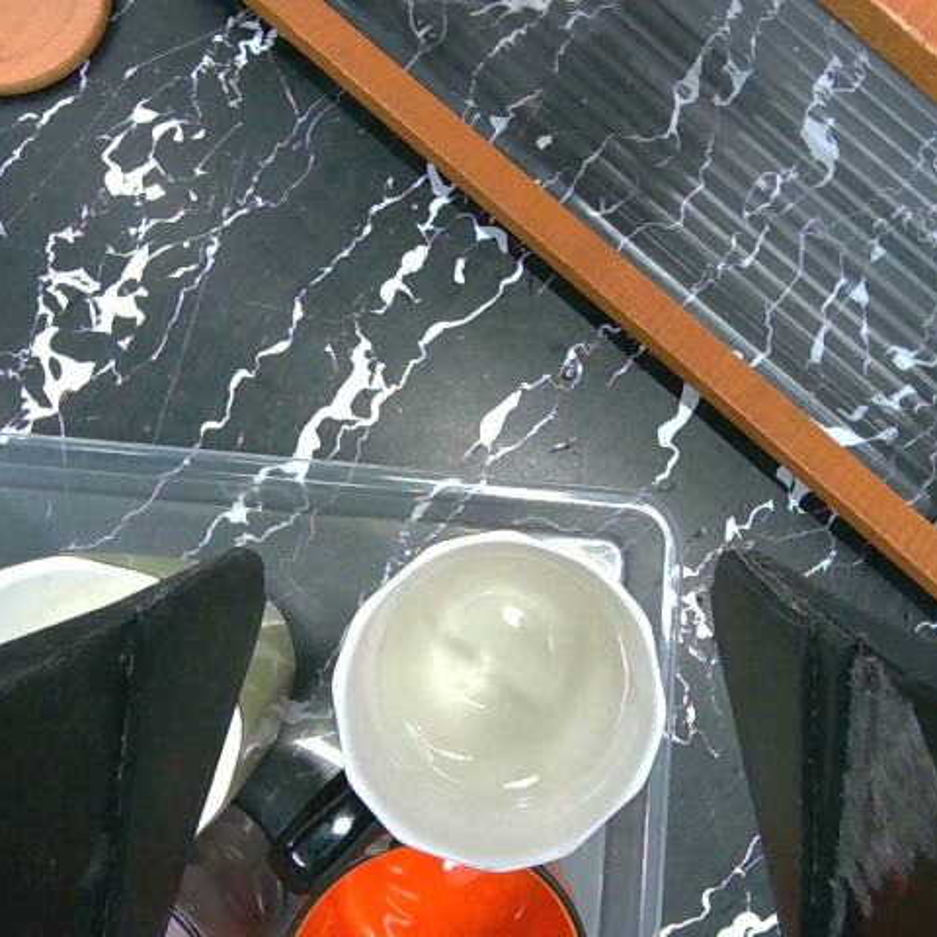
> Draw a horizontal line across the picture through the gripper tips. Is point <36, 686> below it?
Yes.
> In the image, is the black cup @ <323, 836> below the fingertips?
Yes.
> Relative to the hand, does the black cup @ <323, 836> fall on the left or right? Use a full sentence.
Horizontally, the black cup @ <323, 836> is offset from the gripper to the left.
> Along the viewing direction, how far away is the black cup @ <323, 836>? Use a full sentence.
The black cup @ <323, 836> sits 20.5 cm from the camera.
